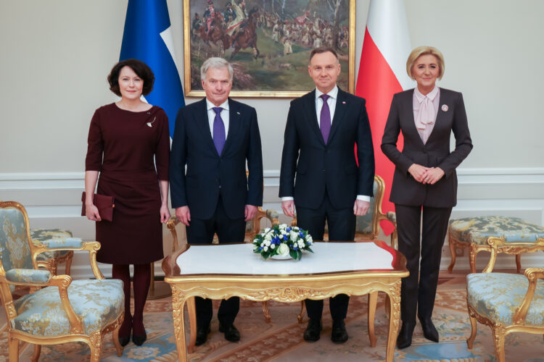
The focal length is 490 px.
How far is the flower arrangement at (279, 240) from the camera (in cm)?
248.0
